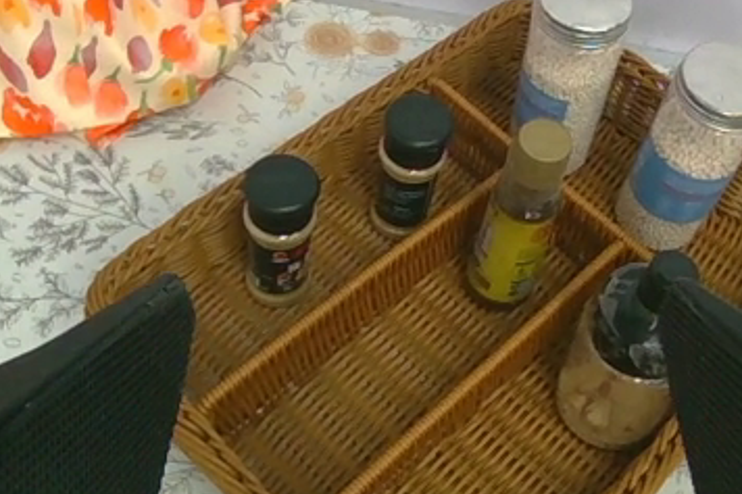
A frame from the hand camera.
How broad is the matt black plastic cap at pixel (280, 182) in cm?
~3.9 cm.
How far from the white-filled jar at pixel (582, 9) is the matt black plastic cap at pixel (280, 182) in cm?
~20.3 cm.
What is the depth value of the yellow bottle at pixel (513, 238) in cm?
~50.5 cm.
